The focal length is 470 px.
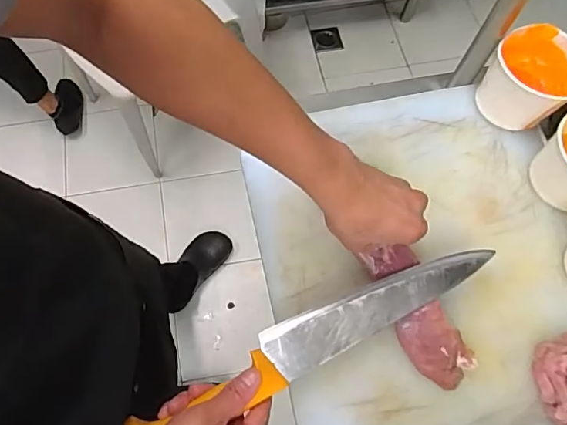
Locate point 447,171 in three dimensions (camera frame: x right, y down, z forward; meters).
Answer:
(0.183, -0.047, 0.561)

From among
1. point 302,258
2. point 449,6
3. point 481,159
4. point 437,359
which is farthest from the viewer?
point 449,6

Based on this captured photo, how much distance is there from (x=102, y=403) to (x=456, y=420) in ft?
1.038

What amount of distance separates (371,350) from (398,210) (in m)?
0.154

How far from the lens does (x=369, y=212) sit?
1.309 feet

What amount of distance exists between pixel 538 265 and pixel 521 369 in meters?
0.108

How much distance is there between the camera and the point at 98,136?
4.871ft

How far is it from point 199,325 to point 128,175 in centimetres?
51.6

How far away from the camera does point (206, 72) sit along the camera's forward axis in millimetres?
300

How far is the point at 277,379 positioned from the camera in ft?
1.409

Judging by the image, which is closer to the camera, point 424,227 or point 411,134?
point 424,227

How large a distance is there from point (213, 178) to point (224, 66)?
1.160 meters

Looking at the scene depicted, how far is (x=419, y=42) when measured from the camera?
5.644 ft

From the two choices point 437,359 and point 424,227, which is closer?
point 424,227

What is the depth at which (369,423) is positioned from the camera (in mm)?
459

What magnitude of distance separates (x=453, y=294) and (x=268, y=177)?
227 mm

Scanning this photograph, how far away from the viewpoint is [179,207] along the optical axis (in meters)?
1.403

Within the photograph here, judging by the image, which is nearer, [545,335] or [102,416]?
[102,416]

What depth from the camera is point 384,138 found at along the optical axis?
573 mm

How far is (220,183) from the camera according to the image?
4.734 feet

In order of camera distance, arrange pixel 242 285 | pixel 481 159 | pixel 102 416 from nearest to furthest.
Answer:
pixel 102 416, pixel 481 159, pixel 242 285

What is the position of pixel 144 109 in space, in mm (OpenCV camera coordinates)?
(-462, -343, 1517)

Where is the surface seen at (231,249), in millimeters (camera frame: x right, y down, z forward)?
(-148, 102, 1323)
